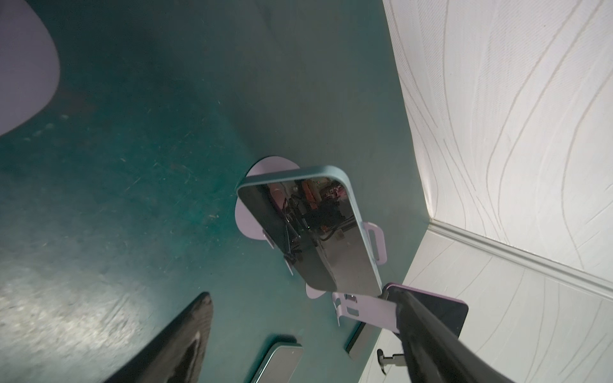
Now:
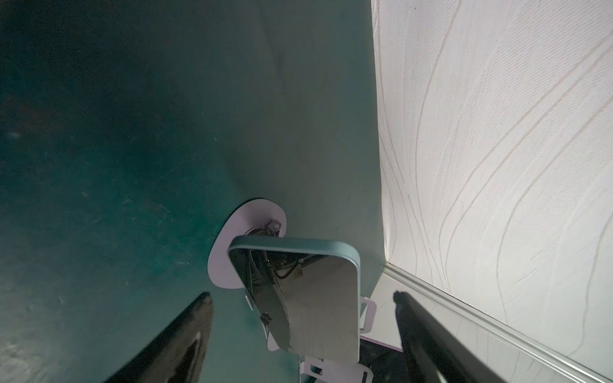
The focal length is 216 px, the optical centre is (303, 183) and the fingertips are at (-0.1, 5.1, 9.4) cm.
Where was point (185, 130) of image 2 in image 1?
[191, 97]
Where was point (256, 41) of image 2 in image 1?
out of view
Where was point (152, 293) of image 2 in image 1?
[192, 241]
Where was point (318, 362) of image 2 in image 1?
[353, 304]
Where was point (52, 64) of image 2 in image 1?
[75, 55]
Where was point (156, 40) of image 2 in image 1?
[149, 19]
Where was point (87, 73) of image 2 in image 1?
[102, 59]
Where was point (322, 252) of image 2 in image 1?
[312, 176]
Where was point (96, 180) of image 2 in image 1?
[129, 148]
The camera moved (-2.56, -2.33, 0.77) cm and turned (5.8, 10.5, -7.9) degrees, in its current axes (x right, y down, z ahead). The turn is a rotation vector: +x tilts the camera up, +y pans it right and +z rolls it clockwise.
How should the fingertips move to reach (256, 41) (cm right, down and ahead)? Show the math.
Match in image 1: out of view, so can't triangulate
Depth ≈ 15.5 cm
Right of the camera ≈ -3.3 cm
Down from the camera ≈ -9.5 cm
From the fingertips = (right, down, depth) - fingertips = (-3.3, -9.5, 15.5) - (-0.1, 5.1, 9.4) = (-3.2, -14.6, 6.1) cm
Between the fingers? no
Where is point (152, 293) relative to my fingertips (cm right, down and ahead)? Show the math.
Match in image 1: (192, 241)
Lens distortion: small
Corrected for the turn = (192, 241) rotated by (-5.8, -10.5, 7.9) degrees = (121, 253)
Disparity in y = 253 - 293 = -40 px
Pixels from centre = 253 - 183 = 70 px
Depth = (focal length × move down - pixels from centre × move ahead) / disparity = (216 × (-2.33) - 70 × 0.77) / (-40) = (-503.28 - 53.9) / (-40) = -557.18 / (-40) = 13.9 cm
Right of the camera ≈ -9.7 cm
Down from the camera ≈ 6.6 cm
From the fingertips = (right, down, depth) - fingertips = (-9.7, 6.6, 13.9) - (-0.1, 5.1, 9.4) = (-9.6, 1.5, 4.5) cm
Between the fingers? no
